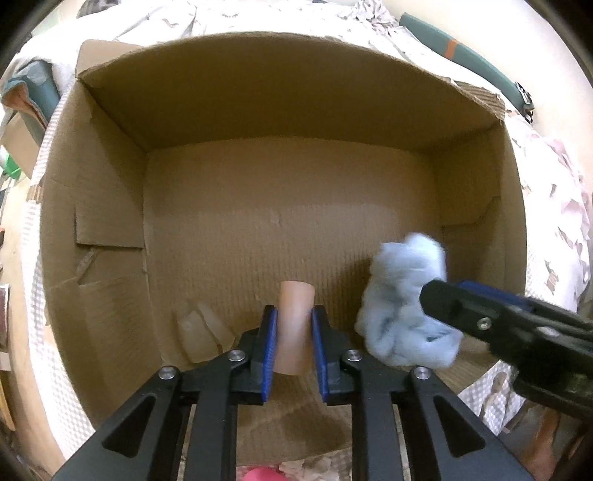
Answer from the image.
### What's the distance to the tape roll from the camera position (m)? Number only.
Tape roll not found.

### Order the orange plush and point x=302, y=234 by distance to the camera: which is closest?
No orange plush in view.

